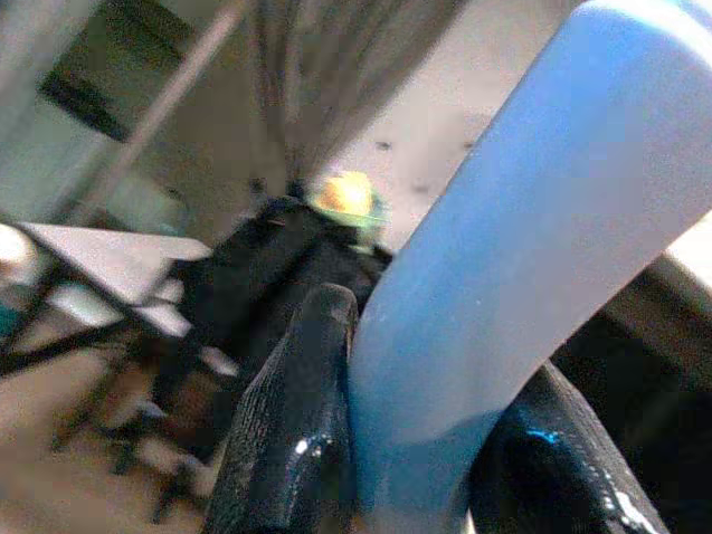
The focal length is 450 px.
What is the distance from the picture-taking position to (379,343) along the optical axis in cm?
6.3

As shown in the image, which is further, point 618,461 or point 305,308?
point 305,308

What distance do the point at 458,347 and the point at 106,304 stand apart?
0.846 m

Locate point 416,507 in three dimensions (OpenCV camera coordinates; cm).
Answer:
(0.9, 3.5, 6.7)

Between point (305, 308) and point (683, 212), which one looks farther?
point (305, 308)

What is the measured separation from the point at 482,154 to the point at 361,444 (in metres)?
0.044

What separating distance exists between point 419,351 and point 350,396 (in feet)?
0.045

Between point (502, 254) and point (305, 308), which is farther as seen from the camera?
point (305, 308)

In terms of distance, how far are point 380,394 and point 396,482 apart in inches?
0.54

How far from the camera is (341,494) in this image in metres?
0.056

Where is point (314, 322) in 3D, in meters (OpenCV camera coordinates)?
(-0.007, 0.009, 0.072)

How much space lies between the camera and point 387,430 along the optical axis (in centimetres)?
6.3

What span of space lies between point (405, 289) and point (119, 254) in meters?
0.943

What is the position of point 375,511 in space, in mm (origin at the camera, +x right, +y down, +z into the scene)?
(3, 36, 68)

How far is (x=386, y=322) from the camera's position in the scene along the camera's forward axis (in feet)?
0.206

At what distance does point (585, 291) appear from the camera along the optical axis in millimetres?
57

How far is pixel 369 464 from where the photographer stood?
0.215 feet

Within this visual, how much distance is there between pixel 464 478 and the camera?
6.6cm

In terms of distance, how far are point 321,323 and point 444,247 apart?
2.5cm

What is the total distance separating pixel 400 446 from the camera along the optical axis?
0.208ft

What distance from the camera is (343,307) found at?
0.080 meters
